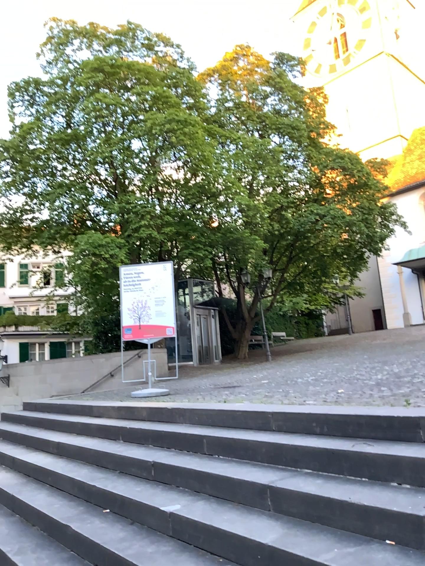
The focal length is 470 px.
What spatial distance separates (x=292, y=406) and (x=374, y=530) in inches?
54.6

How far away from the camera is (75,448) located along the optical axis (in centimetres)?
467

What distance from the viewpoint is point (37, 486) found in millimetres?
4273

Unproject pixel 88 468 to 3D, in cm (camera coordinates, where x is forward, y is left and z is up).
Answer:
(416, 109, -170)

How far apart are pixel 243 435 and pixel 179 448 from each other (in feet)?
2.63

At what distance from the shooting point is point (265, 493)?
2.62 meters

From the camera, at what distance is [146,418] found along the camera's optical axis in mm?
4824

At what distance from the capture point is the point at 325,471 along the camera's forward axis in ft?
8.93

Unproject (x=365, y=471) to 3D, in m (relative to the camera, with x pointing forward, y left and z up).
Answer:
(2.53, -0.83, -1.05)

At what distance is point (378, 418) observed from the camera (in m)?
2.80

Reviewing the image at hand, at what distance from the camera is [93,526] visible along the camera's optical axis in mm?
3094

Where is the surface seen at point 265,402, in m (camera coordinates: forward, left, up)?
(3.96, -0.46, -1.06)

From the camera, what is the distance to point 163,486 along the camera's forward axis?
3324 millimetres

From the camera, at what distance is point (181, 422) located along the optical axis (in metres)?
4.29
